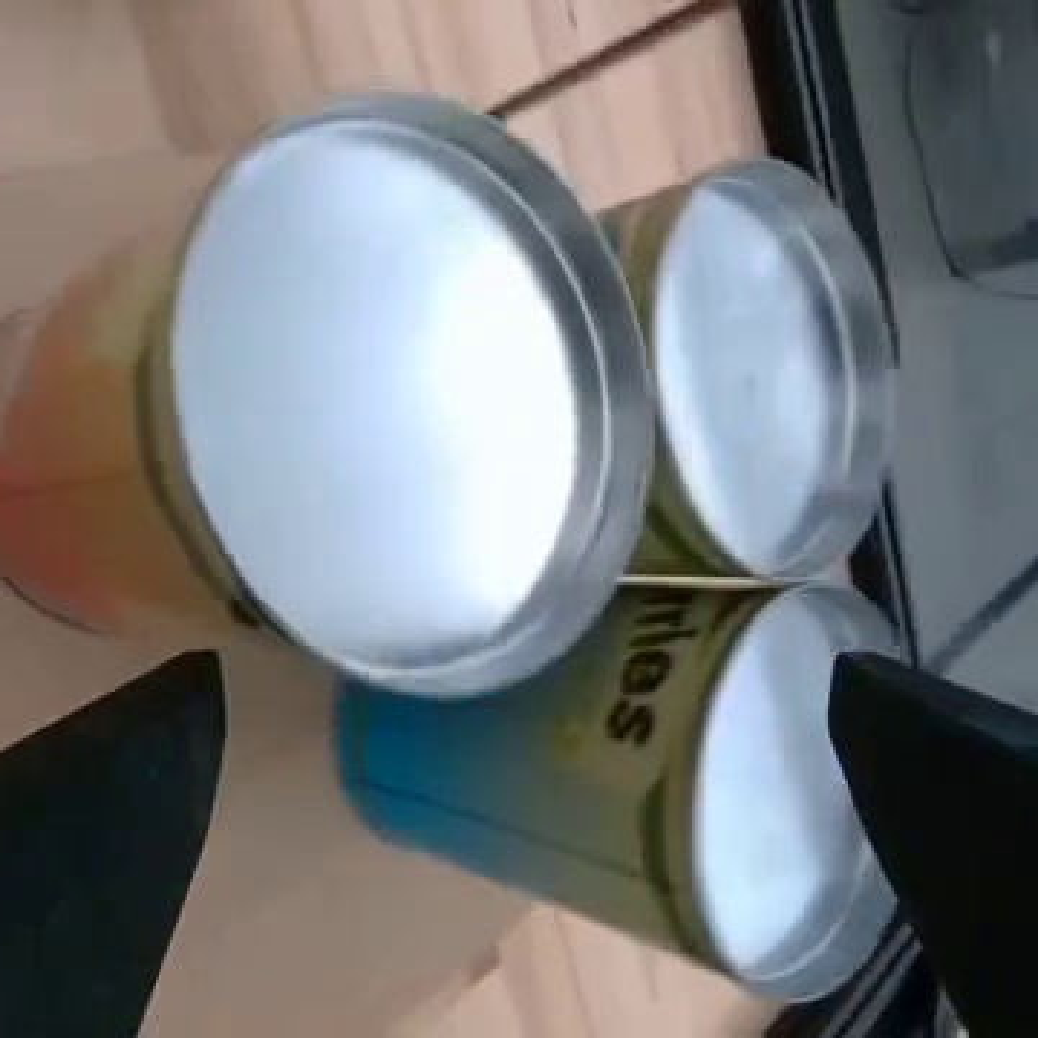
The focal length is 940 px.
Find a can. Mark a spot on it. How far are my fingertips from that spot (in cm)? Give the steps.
Where the fingertips would meet: pixel (545, 685), depth ≈ 10.9 cm
Can: pixel (753, 284), depth ≈ 14.8 cm
Forward = object depth − fingertip depth = 14.8 − 10.9 = 3.9 cm
Right of the fingertips ≈ 3.7 cm
Down from the fingertips ≈ -5.7 cm
Total distance = √(forward² + right² + down²) = √(3.9² + 3.7² + (-5.7)²) = 7.8 cm
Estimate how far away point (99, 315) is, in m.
0.111
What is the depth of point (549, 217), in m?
0.124
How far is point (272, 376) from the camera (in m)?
0.095
